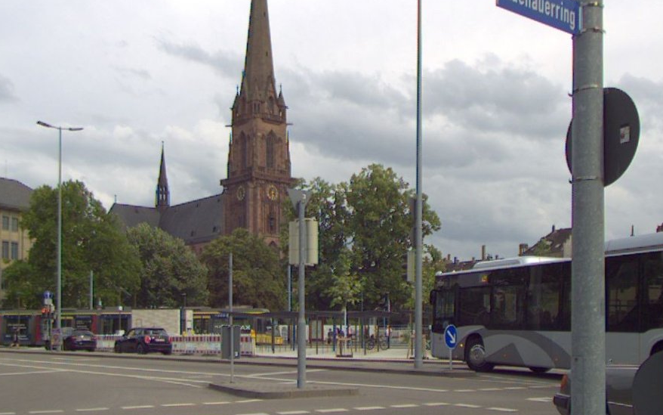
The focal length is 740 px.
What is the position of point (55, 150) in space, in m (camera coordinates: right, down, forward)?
(-15.56, -3.08, 41.84)

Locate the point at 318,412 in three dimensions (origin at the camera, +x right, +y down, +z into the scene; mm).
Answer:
(-193, 2861, 10600)

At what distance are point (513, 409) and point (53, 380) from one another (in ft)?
38.7

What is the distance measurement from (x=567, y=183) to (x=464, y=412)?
6.59 m

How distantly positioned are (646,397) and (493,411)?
5596mm

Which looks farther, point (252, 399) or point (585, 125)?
point (252, 399)

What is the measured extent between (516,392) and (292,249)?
4.92m

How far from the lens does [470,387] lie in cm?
1417

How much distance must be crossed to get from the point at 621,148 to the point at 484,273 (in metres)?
17.0

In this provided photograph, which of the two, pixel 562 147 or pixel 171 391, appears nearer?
pixel 562 147

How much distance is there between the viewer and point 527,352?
18932mm

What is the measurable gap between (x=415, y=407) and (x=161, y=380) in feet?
25.9

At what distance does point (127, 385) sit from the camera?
16062 millimetres

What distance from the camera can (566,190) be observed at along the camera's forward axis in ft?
15.4

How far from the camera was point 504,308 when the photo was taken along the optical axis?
2142 centimetres

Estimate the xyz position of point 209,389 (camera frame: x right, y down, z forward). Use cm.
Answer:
(-243, 347, 1440)

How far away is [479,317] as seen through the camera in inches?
839

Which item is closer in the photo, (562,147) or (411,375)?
(562,147)

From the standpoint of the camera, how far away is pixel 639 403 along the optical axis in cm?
539

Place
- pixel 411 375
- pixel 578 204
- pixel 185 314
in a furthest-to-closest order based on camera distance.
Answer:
pixel 185 314 → pixel 411 375 → pixel 578 204

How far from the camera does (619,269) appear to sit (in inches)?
747

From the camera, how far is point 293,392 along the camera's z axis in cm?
1291

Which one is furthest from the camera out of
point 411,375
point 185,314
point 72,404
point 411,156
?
point 185,314
